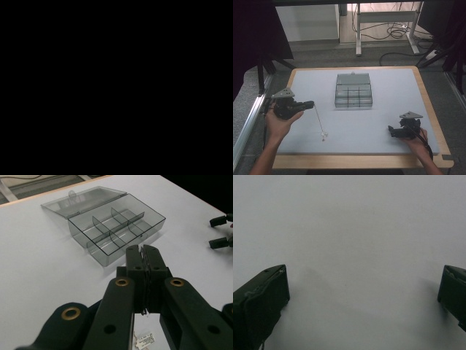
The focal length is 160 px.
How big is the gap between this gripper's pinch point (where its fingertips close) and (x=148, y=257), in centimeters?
1.4

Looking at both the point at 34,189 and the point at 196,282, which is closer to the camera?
the point at 196,282

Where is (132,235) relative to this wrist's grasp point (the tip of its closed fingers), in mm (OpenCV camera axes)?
(20, -65, 265)

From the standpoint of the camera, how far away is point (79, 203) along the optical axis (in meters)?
0.414

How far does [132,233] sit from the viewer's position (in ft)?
1.247

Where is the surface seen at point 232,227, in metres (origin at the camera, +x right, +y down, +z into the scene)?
(0.316, -0.097, 0.403)

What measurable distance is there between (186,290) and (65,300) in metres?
0.235

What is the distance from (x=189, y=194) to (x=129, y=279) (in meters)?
0.582

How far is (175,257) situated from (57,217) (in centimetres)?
29.4

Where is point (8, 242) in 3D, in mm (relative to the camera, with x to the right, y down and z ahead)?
(-211, -39, 329)

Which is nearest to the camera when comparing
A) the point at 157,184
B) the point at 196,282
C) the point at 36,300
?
the point at 36,300

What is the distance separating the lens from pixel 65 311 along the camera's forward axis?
0.063 meters

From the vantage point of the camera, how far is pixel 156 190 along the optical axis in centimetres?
52.9

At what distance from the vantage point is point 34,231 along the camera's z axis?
35.4 centimetres

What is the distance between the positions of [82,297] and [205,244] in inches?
13.03

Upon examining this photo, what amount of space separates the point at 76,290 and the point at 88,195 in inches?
11.46

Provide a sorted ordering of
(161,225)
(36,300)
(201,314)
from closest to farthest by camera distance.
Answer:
(201,314) < (36,300) < (161,225)

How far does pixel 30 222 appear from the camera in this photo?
37.0 cm

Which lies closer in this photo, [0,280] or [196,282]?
[0,280]

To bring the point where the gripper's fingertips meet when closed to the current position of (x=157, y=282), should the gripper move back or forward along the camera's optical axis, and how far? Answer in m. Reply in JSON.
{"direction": "back", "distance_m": 0.026}

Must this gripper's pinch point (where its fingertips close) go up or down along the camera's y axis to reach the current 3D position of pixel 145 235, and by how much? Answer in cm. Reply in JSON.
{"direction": "up", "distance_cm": 6.1}

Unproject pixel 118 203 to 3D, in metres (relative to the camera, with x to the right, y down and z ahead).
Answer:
(0.007, -0.150, 0.404)

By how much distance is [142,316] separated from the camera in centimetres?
26.4

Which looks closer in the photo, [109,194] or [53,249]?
[53,249]

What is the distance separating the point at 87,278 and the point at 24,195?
4.993 feet

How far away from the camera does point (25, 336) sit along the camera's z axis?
0.230 metres

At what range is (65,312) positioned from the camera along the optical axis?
62 mm
